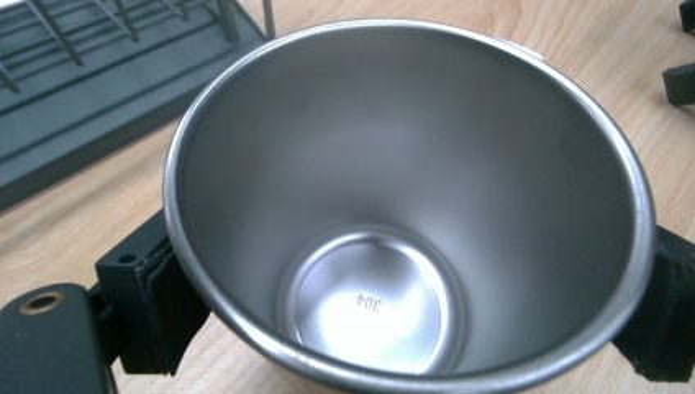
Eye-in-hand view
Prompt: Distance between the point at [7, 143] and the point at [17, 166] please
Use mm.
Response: 17 mm

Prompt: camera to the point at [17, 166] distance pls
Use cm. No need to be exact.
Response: 19 cm

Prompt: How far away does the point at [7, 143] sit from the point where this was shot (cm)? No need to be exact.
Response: 19 cm

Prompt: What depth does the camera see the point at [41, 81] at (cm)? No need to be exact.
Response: 22 cm

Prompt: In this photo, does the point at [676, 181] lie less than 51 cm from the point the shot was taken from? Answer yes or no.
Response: yes

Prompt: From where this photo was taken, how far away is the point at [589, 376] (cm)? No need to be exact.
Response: 16 cm

